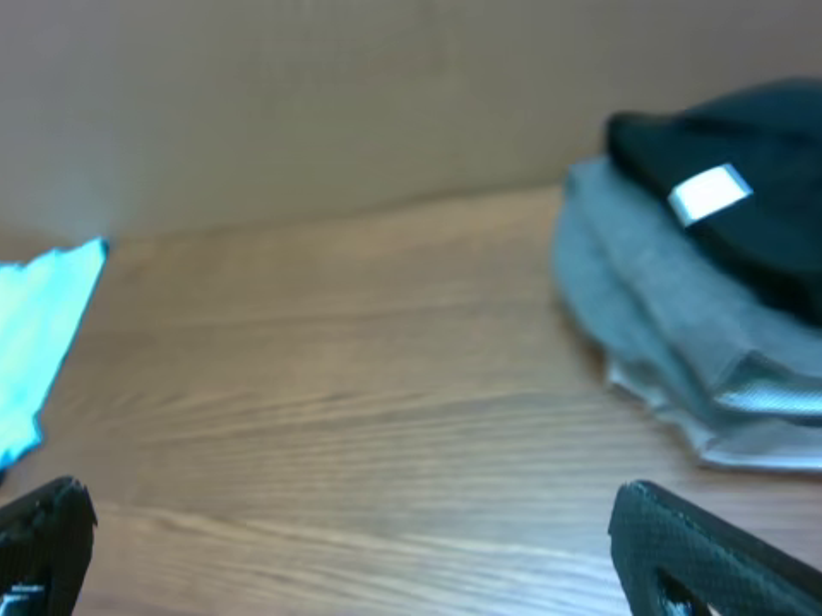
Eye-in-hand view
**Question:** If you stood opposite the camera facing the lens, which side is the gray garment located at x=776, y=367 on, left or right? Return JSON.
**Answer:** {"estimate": "left"}

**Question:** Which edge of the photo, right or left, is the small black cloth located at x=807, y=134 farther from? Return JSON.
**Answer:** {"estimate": "left"}

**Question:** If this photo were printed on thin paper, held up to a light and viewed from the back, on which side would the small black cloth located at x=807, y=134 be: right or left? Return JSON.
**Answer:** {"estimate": "left"}

